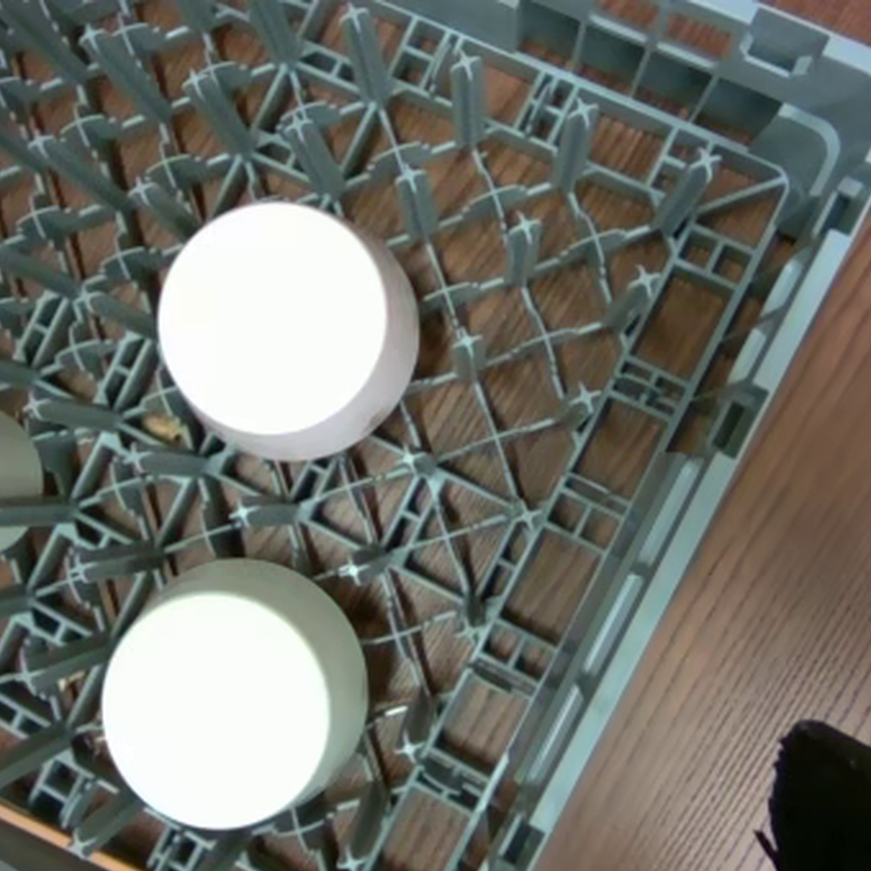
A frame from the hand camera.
- How far ahead of the fingertips, in the direction they point, is the grey dish rack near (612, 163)? Answer in meters. A rough figure will do. Digits only.
= 0.37
- In your own frame, how far and which ways do you need to move to touch the wooden stick? Answer in meters. A rough figure will do. Digits only. Count left and up and forward as positive.
= [0.18, -0.27, 0.23]
- Relative to the gripper's current aim, how far over and up or down is the grey dish rack? Answer in meters. A rough figure will do. Digits only. Count left and up as positive.
= [-0.12, 0.03]
